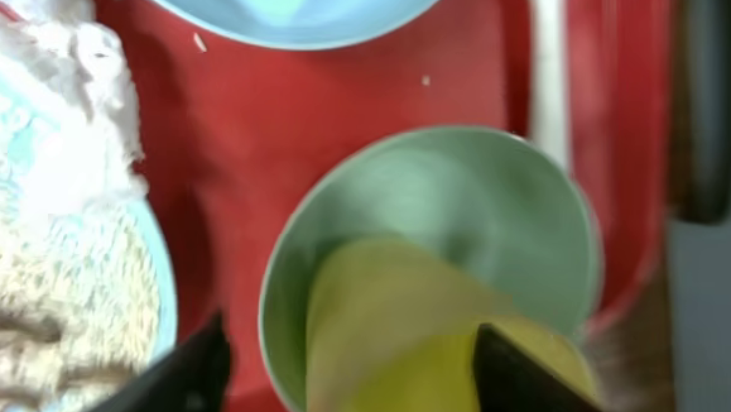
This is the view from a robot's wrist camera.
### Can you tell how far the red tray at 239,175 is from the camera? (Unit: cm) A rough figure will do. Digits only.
15

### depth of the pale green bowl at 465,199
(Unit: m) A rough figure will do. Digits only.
0.18

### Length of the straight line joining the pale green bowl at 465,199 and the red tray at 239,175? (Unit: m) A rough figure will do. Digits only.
0.09

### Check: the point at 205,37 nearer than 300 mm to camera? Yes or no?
yes

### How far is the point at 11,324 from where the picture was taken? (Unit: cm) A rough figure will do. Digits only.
14

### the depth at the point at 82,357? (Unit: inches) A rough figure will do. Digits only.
6

